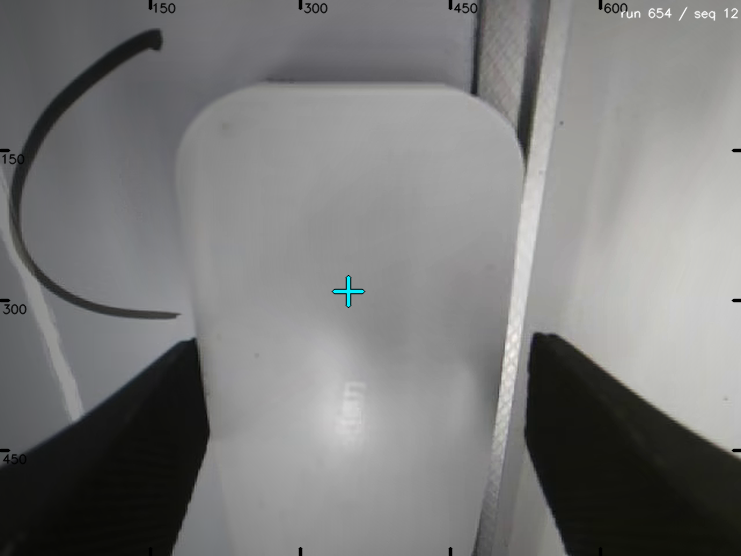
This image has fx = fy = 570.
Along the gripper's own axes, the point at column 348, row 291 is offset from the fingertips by 0.004 metres to the left, 0.024 metres up and 0.006 metres back.
